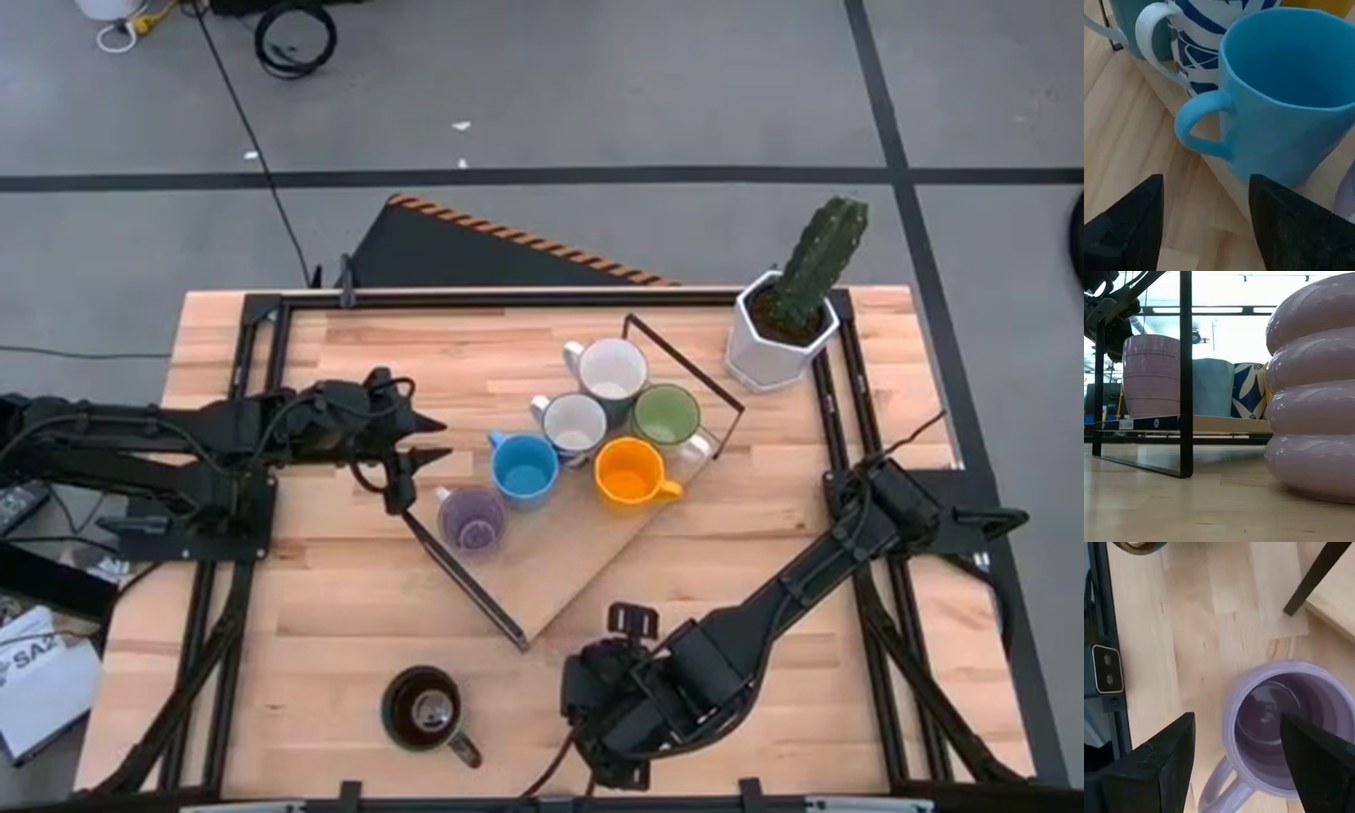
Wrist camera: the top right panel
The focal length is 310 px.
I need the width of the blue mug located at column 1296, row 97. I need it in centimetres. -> It measures about 7.6cm.
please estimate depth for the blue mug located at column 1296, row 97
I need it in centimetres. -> Depth: 22.0cm.
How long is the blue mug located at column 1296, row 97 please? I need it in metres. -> It measures roughly 0.117m.
